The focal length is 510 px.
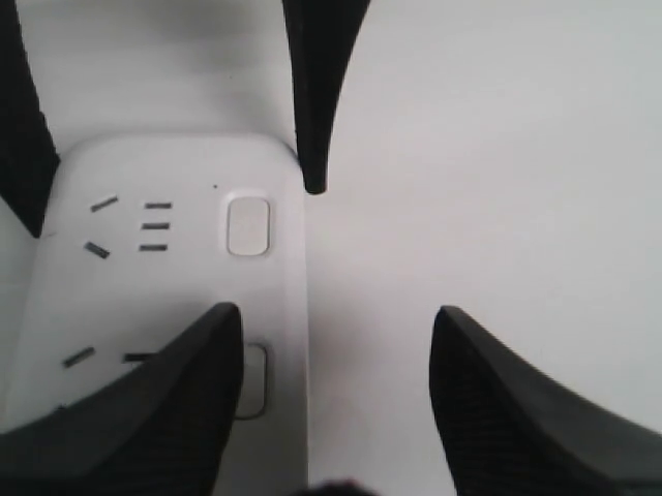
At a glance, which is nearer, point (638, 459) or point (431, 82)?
point (638, 459)

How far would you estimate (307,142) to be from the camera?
0.143 metres

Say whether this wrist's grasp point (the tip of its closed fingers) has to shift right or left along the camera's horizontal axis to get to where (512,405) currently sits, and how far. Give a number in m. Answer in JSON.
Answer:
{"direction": "right", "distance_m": 0.025}

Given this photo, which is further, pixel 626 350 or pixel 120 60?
pixel 120 60

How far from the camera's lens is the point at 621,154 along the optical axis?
0.189 m

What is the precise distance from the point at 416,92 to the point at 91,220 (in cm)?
12.2

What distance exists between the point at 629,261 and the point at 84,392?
0.170 metres

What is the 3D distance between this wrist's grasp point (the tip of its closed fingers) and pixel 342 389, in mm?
36

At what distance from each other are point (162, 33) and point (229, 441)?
0.151 meters

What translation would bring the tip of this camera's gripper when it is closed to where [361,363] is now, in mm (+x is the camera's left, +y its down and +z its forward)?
(-8, 8, 36)

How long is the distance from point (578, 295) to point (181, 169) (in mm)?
132

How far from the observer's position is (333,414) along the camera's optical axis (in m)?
0.150

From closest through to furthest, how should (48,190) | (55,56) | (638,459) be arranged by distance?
(638,459) → (48,190) → (55,56)

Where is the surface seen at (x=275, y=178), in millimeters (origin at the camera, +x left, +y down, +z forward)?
(16, -14, 146)

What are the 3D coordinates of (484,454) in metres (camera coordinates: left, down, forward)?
(-0.026, 0.038, 0.085)

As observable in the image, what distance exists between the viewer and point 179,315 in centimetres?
12.9

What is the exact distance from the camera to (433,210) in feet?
0.578

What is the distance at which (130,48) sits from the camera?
7.59 inches

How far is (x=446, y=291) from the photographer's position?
0.166 meters

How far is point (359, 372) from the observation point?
6.09 inches

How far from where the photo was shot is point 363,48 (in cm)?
20.0

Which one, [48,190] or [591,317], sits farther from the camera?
[591,317]

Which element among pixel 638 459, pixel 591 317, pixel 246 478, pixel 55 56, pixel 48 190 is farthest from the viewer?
pixel 55 56

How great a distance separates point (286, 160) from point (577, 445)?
107 mm

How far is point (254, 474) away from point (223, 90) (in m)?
0.130

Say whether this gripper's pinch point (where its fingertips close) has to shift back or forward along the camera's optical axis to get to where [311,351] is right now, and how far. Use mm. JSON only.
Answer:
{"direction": "forward", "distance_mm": 36}

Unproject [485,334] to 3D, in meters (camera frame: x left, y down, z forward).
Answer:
(-0.031, 0.021, 0.102)
